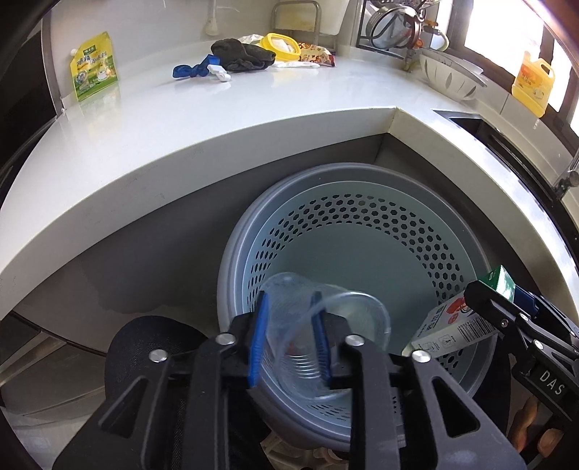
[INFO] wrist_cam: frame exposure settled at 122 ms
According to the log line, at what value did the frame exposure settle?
The frame exposure settled at 122 ms.
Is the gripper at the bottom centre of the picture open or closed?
Open
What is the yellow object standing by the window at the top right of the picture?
A plastic bottle
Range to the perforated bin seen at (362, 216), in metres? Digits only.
0.276
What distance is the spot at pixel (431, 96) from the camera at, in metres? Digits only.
0.311
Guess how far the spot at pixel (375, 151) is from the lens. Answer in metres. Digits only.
0.264
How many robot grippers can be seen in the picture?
Two
